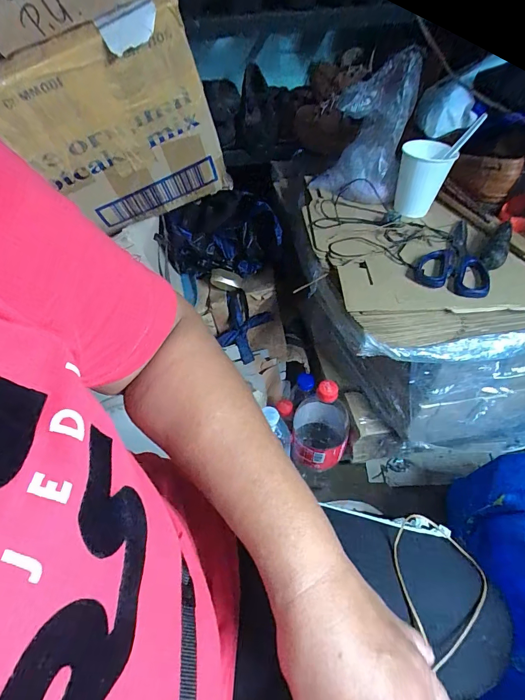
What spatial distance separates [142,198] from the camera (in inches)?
18.74

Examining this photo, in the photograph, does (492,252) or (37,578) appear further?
(492,252)

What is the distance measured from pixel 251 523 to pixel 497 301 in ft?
1.24

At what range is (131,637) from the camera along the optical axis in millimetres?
146

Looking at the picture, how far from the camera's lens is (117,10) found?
1.098 feet

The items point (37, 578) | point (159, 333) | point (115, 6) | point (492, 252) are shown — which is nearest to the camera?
point (37, 578)

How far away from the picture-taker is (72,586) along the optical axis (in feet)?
0.40

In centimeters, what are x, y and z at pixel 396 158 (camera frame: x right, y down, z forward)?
(19.0, -27.2, 52.9)

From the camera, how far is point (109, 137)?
0.40 meters

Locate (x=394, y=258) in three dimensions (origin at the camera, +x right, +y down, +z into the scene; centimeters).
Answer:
(17.3, -11.9, 48.6)

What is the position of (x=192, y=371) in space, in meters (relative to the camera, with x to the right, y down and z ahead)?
(-0.048, 0.015, 0.256)

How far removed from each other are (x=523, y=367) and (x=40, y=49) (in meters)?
0.61

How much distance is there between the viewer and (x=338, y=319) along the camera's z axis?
46.7 cm

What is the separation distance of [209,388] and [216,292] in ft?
1.24

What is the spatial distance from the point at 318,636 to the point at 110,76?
479 millimetres

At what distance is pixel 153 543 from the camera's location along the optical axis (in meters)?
0.18

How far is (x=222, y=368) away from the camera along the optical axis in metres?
0.27

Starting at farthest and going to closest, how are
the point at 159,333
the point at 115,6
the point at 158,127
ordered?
the point at 158,127 → the point at 115,6 → the point at 159,333

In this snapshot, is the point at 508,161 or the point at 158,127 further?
the point at 508,161

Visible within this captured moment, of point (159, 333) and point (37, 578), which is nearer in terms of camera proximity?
point (37, 578)

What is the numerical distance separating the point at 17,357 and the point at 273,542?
0.16m

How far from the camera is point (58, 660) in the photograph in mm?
116

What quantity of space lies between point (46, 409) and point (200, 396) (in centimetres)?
11.7
